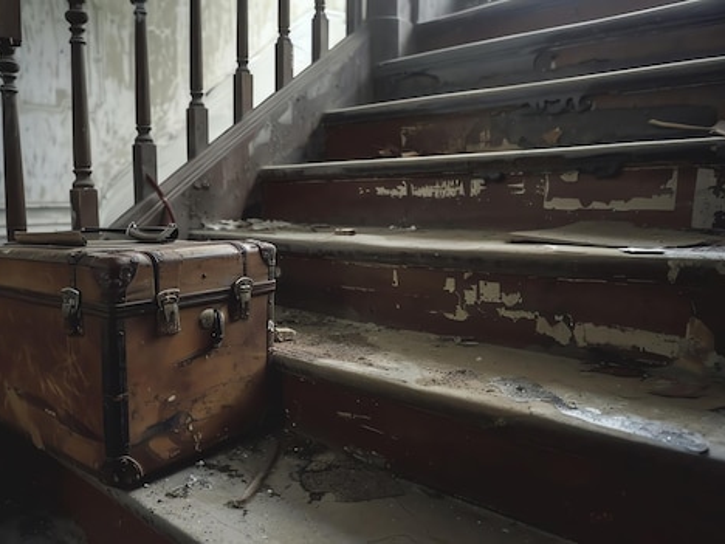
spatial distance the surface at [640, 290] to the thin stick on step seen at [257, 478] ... 68 centimeters.
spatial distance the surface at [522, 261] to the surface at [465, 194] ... 37 centimeters.
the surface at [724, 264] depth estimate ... 97 centimeters.
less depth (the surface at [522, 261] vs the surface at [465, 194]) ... The surface at [522, 261].
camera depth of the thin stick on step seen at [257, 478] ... 107 centimeters.
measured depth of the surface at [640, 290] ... 105 centimeters.
